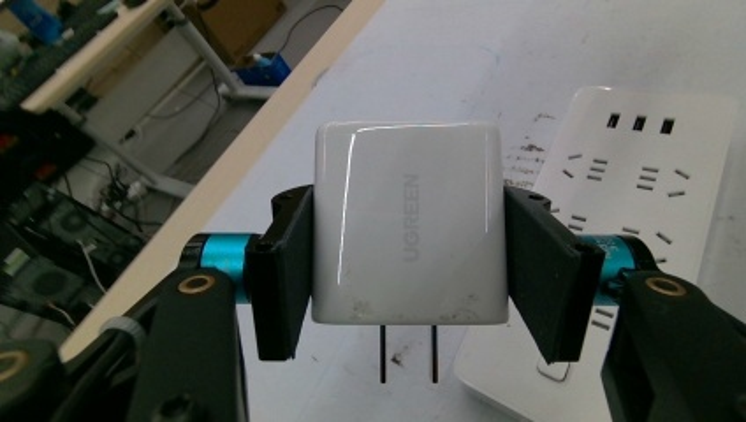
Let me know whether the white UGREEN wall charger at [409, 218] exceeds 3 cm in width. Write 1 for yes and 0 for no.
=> 1
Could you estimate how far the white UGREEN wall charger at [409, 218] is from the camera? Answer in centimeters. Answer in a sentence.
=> From the lens, the white UGREEN wall charger at [409, 218] is about 8.8 cm away.
